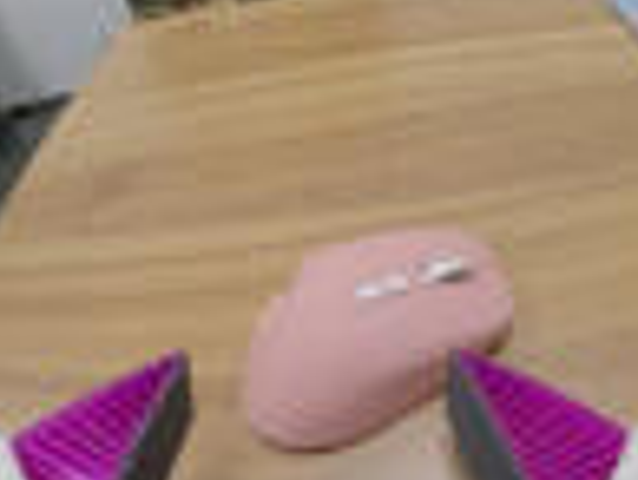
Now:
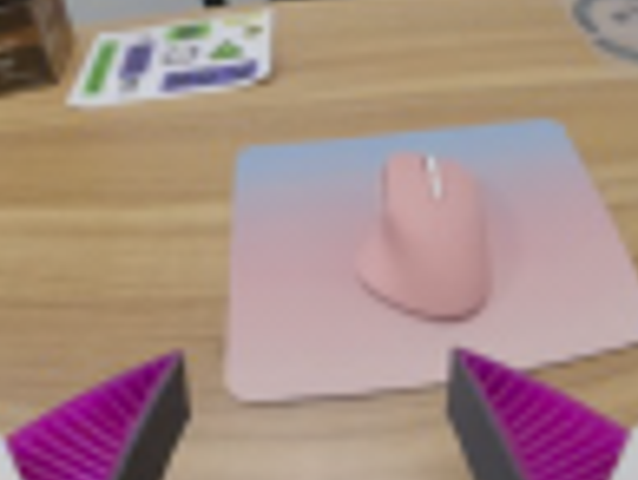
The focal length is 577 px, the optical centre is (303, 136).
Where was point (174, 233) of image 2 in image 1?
[592, 43]
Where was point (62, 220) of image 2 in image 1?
[472, 48]
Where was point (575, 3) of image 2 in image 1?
out of view
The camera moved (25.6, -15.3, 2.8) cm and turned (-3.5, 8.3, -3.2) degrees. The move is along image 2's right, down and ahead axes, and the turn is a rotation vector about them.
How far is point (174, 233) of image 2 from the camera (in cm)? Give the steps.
In image 1: (592, 43)
Lens distortion: too large to triangulate
Estimated depth: about 39.3 cm
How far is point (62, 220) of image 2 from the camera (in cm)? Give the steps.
In image 1: (472, 48)
Lens distortion: too large to triangulate
Estimated depth: about 41.1 cm
